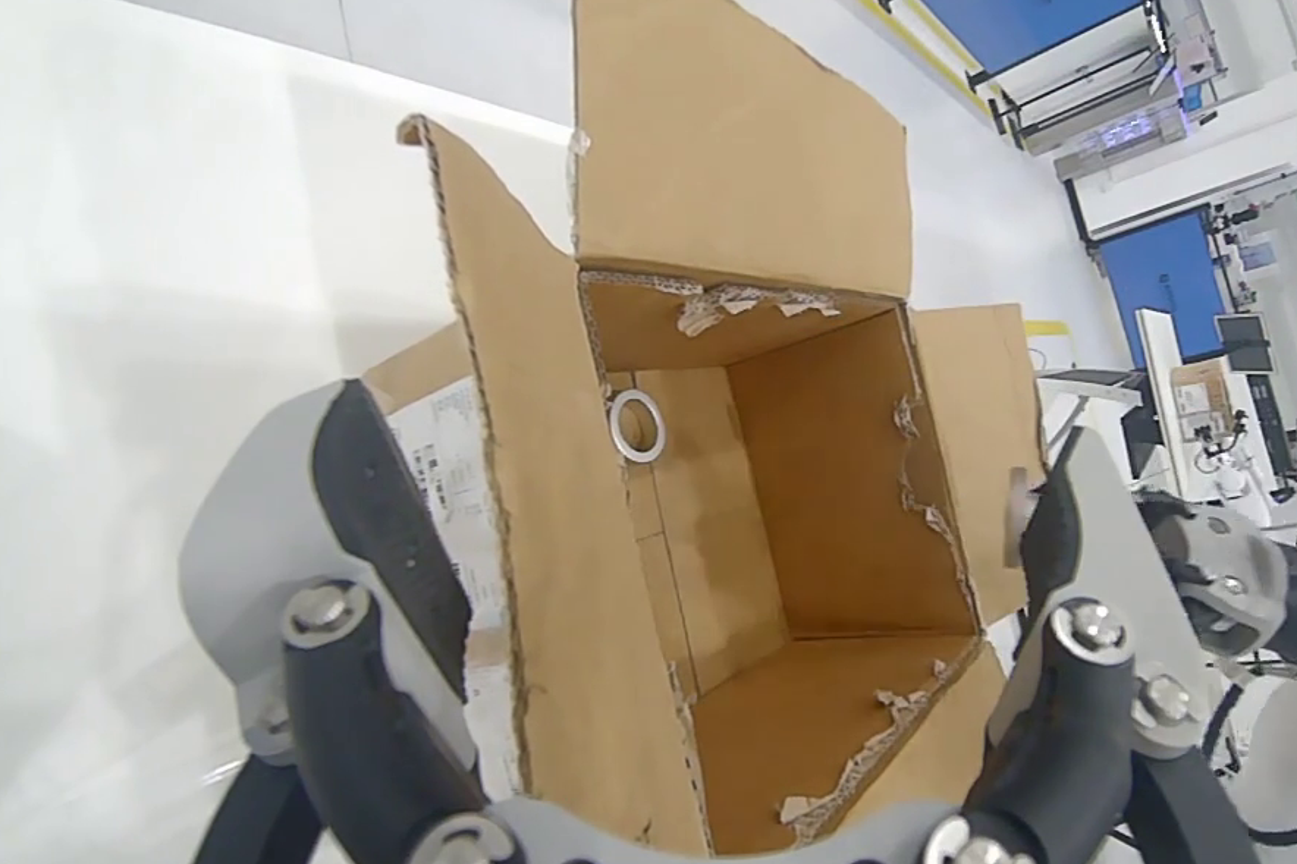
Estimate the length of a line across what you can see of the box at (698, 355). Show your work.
True size ≈ 33.4 cm
Opposite edges: (575, 31), (864, 792)
Size in the image = √((864 - 575)² + (792 - 31)²) = 814 px
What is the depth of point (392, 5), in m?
1.120
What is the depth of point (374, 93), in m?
0.388
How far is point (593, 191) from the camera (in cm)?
24.5
